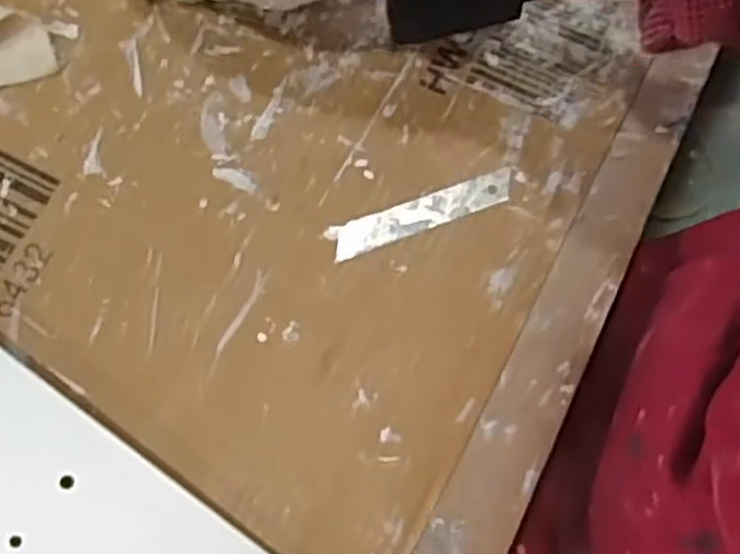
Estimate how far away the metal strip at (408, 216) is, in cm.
43.7
